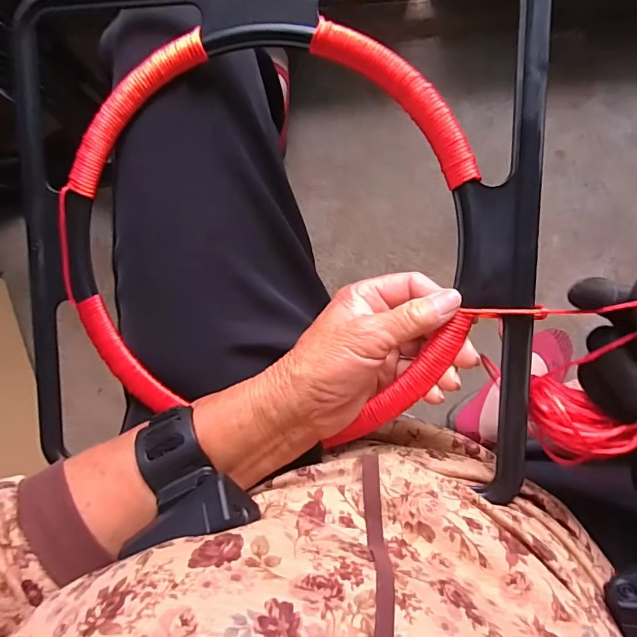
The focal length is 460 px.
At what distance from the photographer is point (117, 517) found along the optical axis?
0.264m

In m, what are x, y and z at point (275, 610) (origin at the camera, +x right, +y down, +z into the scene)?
(-0.016, 0.111, 0.181)

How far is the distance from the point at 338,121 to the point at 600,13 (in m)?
0.484

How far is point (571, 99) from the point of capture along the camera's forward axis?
0.761 meters

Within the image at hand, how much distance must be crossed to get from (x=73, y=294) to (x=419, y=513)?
0.264 m

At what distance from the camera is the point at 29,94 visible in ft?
1.014

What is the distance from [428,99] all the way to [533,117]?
5.8 cm

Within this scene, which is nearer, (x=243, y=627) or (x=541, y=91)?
(x=243, y=627)

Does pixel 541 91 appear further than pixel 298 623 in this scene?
Yes

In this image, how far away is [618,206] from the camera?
75.1cm

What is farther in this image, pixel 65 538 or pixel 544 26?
pixel 65 538

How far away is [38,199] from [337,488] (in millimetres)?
271

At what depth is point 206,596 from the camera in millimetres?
184

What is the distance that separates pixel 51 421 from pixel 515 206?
1.122 feet

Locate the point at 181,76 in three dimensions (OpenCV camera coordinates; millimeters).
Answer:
(-87, -153, 291)

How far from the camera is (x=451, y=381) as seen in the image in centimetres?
27.8

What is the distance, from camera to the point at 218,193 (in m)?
0.313

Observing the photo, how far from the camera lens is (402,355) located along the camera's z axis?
1.034 feet

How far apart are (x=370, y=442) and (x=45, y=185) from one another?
0.925ft

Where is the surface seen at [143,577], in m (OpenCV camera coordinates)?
(-0.072, 0.106, 0.197)

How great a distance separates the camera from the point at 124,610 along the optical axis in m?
0.184

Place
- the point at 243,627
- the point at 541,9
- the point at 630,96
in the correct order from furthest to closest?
the point at 630,96 → the point at 541,9 → the point at 243,627

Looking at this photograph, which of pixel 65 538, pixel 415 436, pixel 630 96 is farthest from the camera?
pixel 630 96
